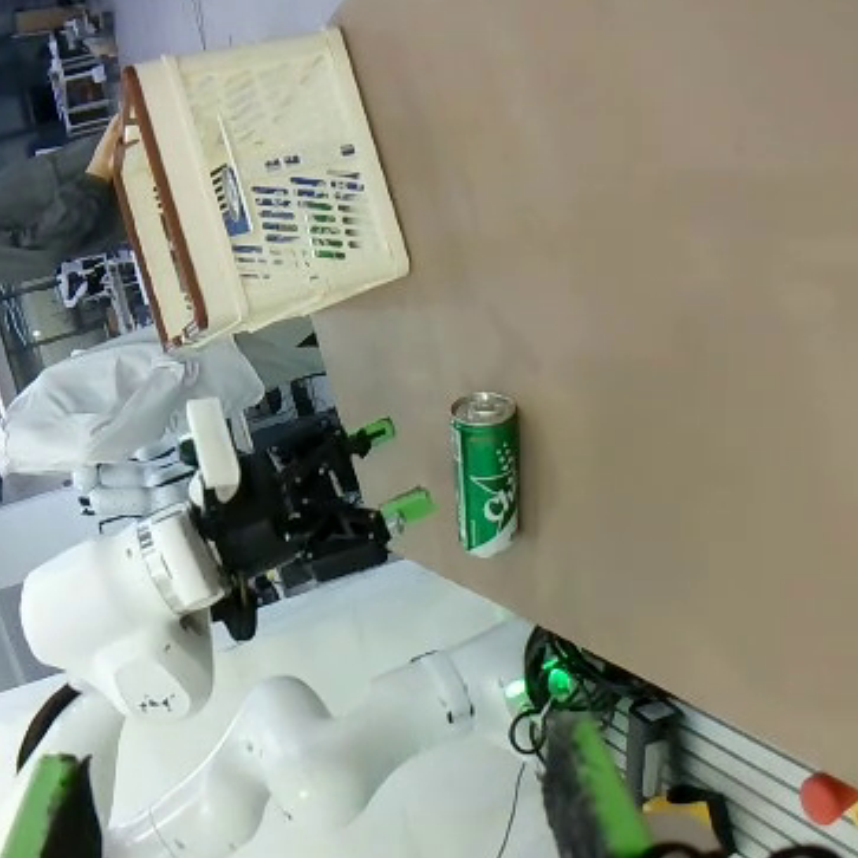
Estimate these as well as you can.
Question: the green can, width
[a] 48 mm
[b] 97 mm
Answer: a

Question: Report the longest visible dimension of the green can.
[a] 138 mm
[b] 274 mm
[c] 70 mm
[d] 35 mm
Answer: a

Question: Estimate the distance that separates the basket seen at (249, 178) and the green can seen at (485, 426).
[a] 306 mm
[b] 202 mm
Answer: a

